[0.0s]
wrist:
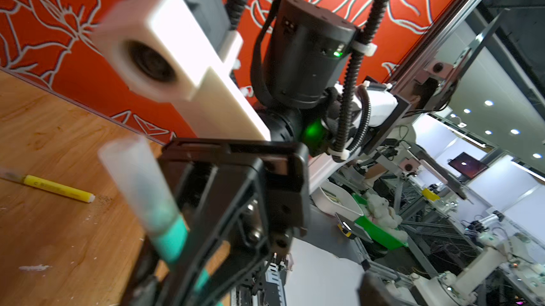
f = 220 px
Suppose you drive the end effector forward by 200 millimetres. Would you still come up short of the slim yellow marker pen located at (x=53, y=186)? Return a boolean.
True
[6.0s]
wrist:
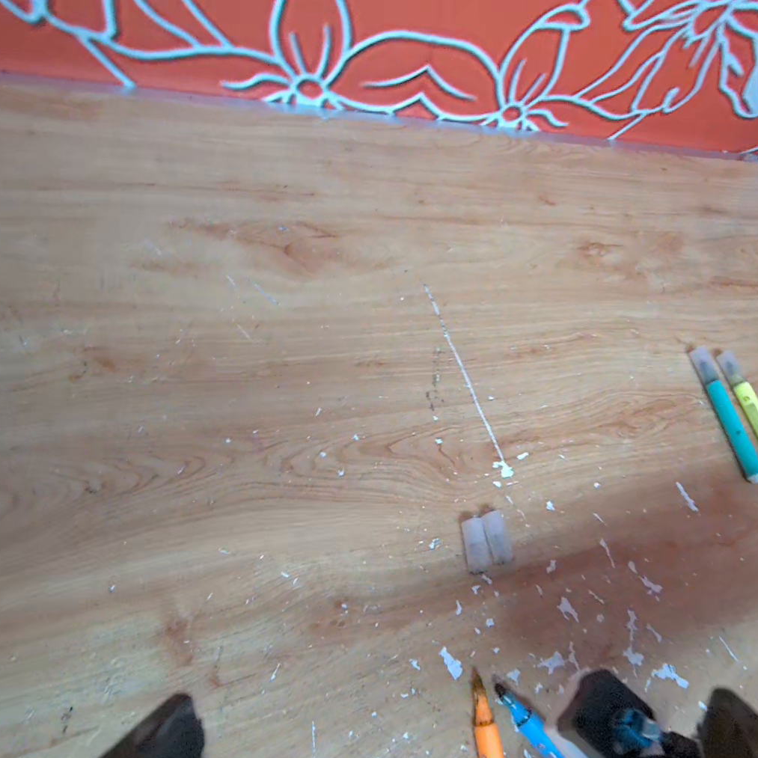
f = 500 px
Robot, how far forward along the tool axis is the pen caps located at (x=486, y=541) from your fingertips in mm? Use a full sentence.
The approach-axis offset between the TCP and the pen caps located at (x=486, y=541) is 232 millimetres.
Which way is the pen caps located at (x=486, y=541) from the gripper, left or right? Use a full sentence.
From the hand's current position, the pen caps located at (x=486, y=541) are to the right.
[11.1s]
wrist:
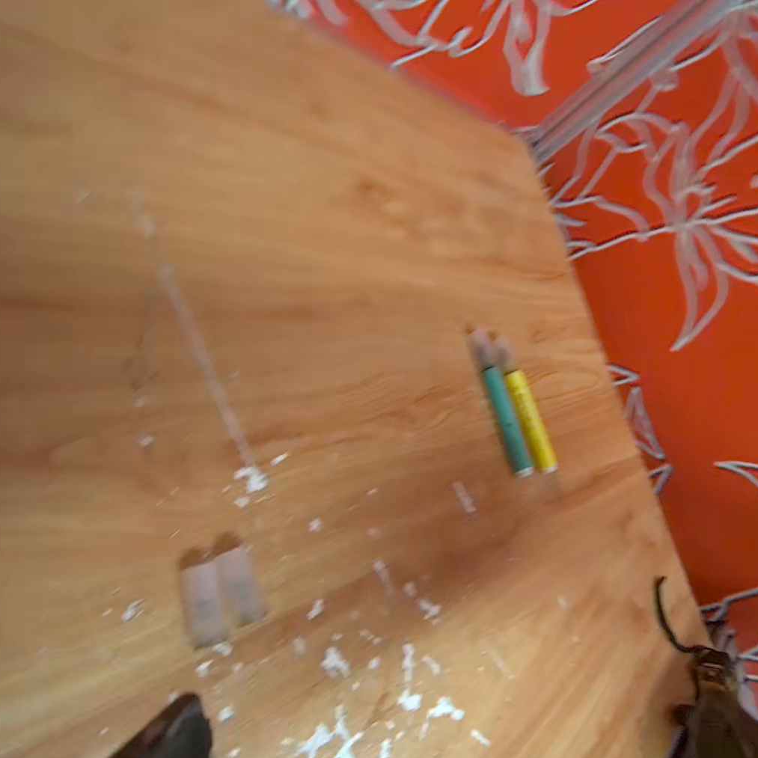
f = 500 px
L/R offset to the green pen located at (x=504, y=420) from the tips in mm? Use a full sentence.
Centering the tool tip on the green pen located at (x=504, y=420) calls for a sideways translation of 62 millimetres to the right.
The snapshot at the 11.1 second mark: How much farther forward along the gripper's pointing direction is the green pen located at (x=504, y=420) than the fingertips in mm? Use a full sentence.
The remaining forward travel before the fingers are even with the green pen located at (x=504, y=420) is 358 millimetres.
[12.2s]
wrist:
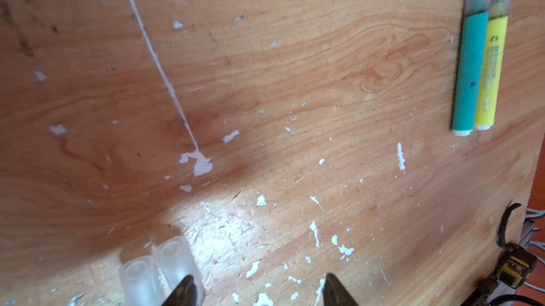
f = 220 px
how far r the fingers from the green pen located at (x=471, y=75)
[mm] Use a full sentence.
The gap between the jaw tips and the green pen located at (x=471, y=75) is about 250 millimetres.
